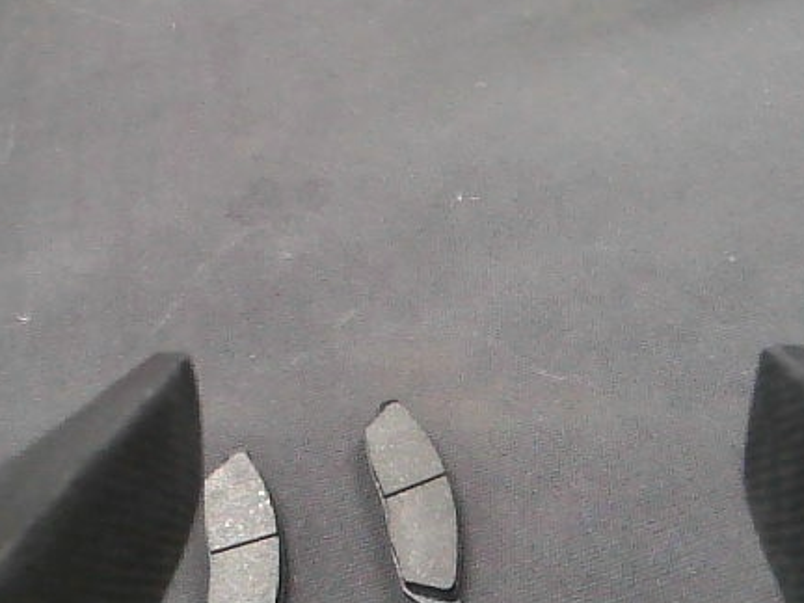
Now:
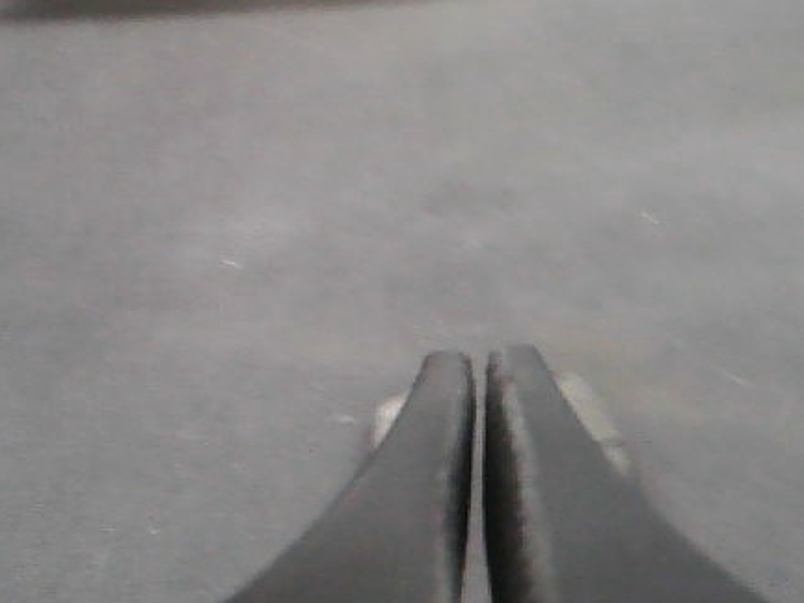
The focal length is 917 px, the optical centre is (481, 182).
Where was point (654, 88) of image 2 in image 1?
[454, 31]
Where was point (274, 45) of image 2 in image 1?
[36, 16]
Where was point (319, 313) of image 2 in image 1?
[129, 366]
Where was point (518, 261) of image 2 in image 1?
[331, 269]
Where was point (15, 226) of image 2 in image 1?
out of view
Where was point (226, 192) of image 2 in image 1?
[7, 225]
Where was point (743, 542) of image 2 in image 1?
[561, 554]
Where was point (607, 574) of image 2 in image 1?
out of view
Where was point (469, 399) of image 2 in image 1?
on the gripper
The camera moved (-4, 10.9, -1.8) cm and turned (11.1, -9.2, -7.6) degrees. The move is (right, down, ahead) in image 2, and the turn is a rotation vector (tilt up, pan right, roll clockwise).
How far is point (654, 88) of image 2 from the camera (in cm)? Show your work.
Match in image 1: (454, 31)
Lens distortion: small
With the camera's turn undone = (454, 31) rotated by (-11.1, 9.2, 7.6) degrees = (610, 217)
Disparity in y = 217 - 88 = 129 px
Pixels from centre = 217 - 182 = 35 px
Depth = (focal length * move down - pixels from centre * move ahead) / disparity = (917 * 10.9 - 35 * (-1.8)) / 129 = (9995.3 - (-63)) / 129 = 10058.3 / 129 = 78.0 cm
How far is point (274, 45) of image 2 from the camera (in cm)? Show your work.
Match in image 1: (36, 16)
Lens distortion: small
With the camera's turn undone = (36, 16) rotated by (-11.1, 9.2, 7.6) degrees = (225, 156)
Disparity in y = 156 - 45 = 111 px
Pixels from centre = 156 - 182 = -26 px
Depth = (focal length * move down - pixels from centre * move ahead) / disparity = (917 * 10.9 - (-26) * (-1.8)) / 111 = (9995.3 - 46.8) / 111 = 9948.5 / 111 = 89.6 cm
